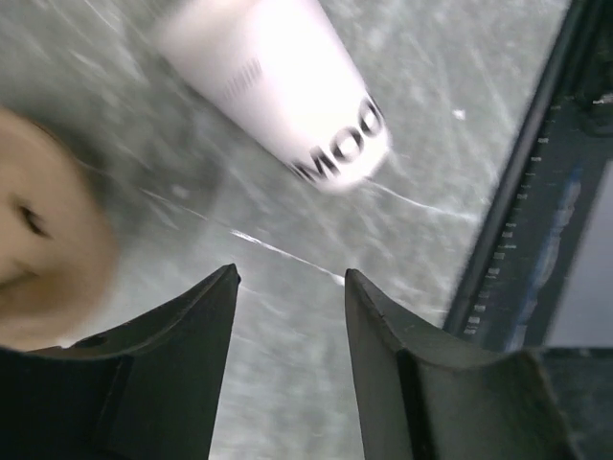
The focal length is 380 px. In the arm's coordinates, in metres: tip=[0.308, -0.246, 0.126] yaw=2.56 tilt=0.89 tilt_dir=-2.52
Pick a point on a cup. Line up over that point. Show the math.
Cup: at (269, 61)
Where the gripper would land: (229, 247)
Error right in the picture ≈ 0.001 m
Error up in the picture ≈ 0.094 m
Picture right, in the arm's axes = (cos(yaw), sin(yaw)) = (cos(2.56), sin(2.56)) = (-0.836, 0.549)
Picture up, in the arm's axes = (-sin(yaw), cos(yaw)) = (-0.549, -0.836)
Move = error right · picture right + error up · picture up = 0.001 · (-0.836, 0.549) + 0.094 · (-0.549, -0.836) = (-0.052, -0.078) m
Target = tip + move = (0.308, -0.246) + (-0.052, -0.078) = (0.256, -0.324) m
Length of the move = √((-0.052)² + (-0.078)²) = 0.094 m
Already lined up (within 0.02 m)? 0.094 ≥ 0.02, so no
